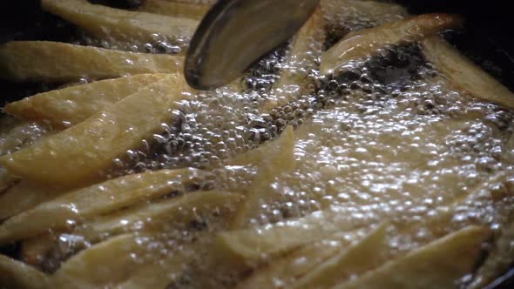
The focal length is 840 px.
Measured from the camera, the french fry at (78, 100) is 35.1 cm away.
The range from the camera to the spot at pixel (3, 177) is 33.5 cm.
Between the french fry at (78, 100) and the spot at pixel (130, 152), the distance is 3.2 cm.
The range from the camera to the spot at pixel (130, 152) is 34.3 cm.
